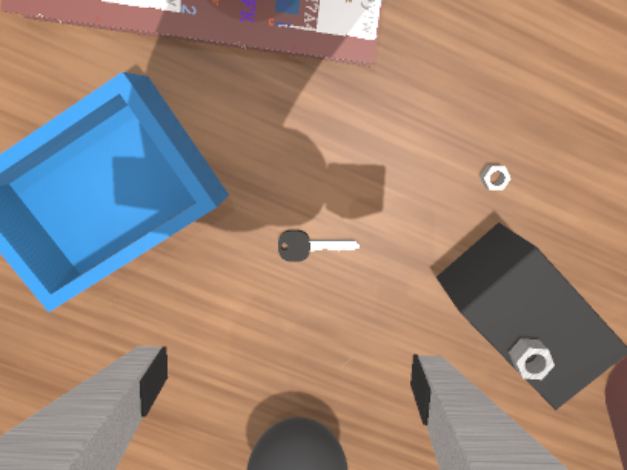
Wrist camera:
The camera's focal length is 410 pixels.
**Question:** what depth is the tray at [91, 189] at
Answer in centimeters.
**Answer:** roughly 22.9 cm

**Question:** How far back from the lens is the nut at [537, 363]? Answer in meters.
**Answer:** roughly 0.207 m

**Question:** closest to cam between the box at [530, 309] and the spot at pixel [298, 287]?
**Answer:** the box at [530, 309]

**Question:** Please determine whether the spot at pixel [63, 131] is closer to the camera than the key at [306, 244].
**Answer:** yes

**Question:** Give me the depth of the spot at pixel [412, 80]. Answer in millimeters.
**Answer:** roughly 210 mm

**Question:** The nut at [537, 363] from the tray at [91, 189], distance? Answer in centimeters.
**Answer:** roughly 24.8 cm

